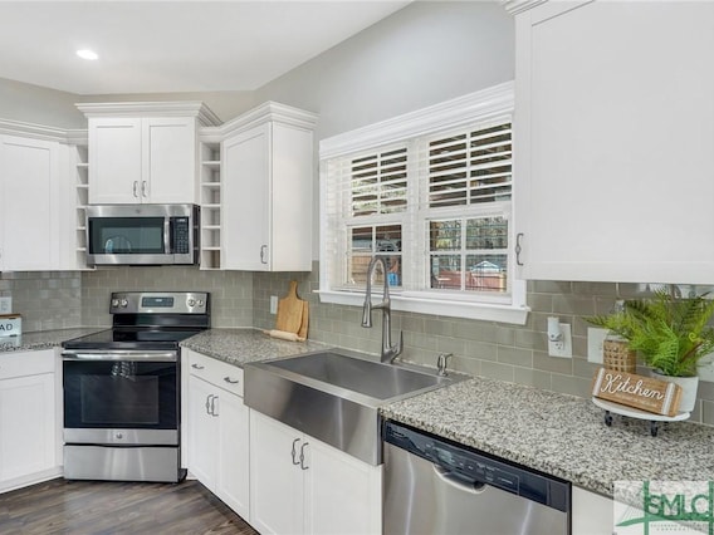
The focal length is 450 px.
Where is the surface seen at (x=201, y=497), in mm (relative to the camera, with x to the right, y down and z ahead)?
(-929, 1377, 2670)

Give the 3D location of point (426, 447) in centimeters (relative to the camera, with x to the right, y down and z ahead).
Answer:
(22, 57, 143)

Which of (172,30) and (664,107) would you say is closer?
(664,107)

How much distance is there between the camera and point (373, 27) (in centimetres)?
247

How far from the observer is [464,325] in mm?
2041

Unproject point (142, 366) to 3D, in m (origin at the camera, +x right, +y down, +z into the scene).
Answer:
(-1.33, 0.61, 2.76)

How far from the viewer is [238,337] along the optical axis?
9.76 ft

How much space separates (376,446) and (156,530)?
156 centimetres

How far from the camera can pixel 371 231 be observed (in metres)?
2.57

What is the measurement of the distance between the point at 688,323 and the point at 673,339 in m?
0.12

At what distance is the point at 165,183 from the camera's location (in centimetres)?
302

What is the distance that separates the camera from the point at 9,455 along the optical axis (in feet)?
8.76

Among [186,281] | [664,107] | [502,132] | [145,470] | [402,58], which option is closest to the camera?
[664,107]

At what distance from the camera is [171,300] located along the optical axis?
11.0ft

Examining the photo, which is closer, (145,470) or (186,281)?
(145,470)

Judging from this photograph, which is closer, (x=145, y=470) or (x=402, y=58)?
(x=402, y=58)

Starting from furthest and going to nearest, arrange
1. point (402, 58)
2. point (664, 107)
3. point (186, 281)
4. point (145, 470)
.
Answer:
point (186, 281)
point (145, 470)
point (402, 58)
point (664, 107)

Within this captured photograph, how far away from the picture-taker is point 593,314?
1.63 meters

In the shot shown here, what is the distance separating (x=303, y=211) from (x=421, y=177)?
2.86 feet

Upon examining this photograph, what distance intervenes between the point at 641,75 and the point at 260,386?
1826mm

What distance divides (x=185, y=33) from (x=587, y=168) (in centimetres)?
230

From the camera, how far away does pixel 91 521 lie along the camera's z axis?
239 centimetres

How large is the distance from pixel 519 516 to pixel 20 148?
3495mm
